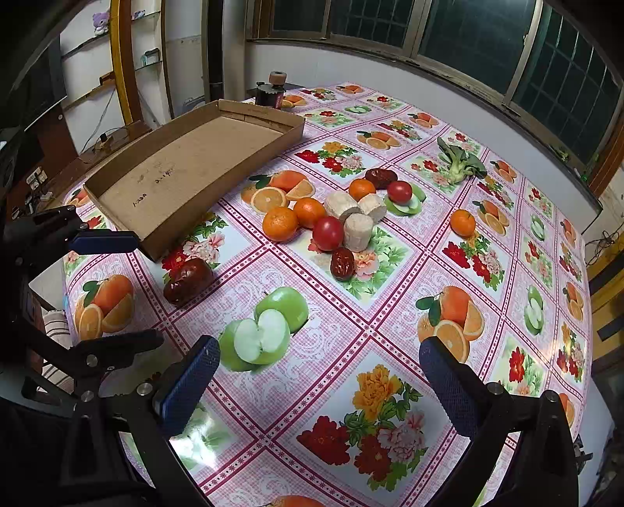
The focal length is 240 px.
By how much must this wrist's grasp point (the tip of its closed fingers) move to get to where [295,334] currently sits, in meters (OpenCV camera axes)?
(-0.019, 0.017, 0.058)

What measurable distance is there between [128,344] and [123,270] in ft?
0.469

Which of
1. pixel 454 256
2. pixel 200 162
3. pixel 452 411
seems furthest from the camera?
pixel 200 162

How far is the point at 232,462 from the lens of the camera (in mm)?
118

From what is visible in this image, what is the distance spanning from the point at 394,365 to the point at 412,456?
8.3 cm

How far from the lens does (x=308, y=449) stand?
13.5cm

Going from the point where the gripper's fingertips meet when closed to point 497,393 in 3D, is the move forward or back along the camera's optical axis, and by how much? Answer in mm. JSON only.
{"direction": "back", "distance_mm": 72}

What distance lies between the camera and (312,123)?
0.404 meters

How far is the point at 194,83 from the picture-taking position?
1.458 metres

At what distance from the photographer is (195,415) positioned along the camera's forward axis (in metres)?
0.134

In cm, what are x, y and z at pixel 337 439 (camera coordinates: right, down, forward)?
(1.4, 12.4, 14.3)

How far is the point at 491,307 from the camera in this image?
222mm

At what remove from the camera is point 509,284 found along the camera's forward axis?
244 millimetres

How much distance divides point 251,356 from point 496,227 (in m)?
0.387

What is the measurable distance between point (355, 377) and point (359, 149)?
1.117 feet

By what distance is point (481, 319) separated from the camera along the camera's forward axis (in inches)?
8.36

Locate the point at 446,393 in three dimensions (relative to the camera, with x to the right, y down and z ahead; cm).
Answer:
(5.1, 5.0, 7.6)

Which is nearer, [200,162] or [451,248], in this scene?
[451,248]

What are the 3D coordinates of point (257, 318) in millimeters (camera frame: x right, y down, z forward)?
(-49, 41, 190)

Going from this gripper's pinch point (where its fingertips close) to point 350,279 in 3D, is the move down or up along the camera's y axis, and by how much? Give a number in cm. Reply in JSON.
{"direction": "up", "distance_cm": 2.6}

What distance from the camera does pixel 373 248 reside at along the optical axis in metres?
0.246

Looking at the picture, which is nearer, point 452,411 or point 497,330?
point 452,411

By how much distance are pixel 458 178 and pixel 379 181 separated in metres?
0.172

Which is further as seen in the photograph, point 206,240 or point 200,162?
point 200,162

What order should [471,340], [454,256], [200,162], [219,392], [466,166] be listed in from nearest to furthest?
[219,392]
[471,340]
[454,256]
[200,162]
[466,166]

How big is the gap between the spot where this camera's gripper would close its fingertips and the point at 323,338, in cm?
6.2

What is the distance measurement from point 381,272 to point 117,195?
14.36 inches
